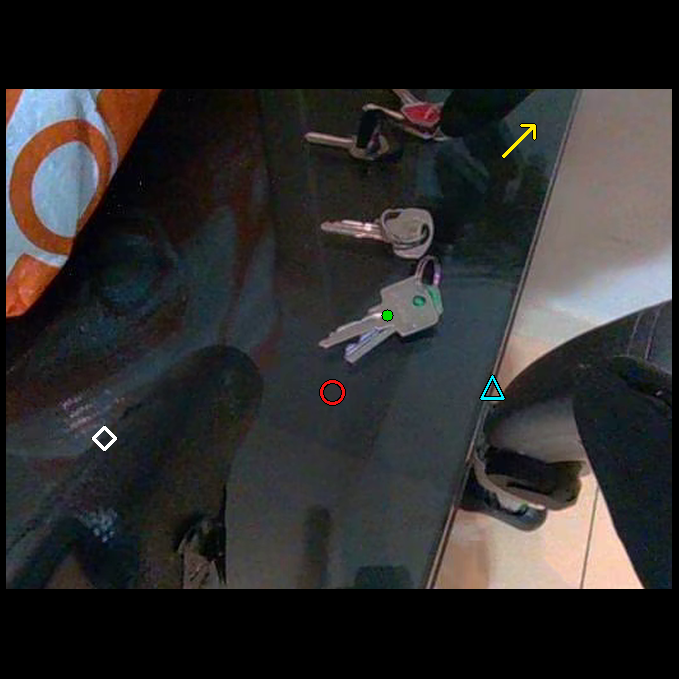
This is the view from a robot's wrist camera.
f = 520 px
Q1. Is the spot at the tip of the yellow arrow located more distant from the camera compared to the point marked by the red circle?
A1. Yes

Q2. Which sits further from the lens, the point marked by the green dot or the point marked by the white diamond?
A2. When the point marked by the white diamond and the point marked by the green dot are compared by camera distance, the farther is the point marked by the green dot.

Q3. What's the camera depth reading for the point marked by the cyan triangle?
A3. From the viewpoint of this photo, the point marked by the cyan triangle is 23.1 centimetres away.

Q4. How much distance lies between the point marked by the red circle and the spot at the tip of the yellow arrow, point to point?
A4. The spot at the tip of the yellow arrow lies at a distance from the point marked by the red circle of about 19.3 centimetres.

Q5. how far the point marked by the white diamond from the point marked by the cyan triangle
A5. The 3D distance between the point marked by the white diamond and the point marked by the cyan triangle comes to 19.1 centimetres.

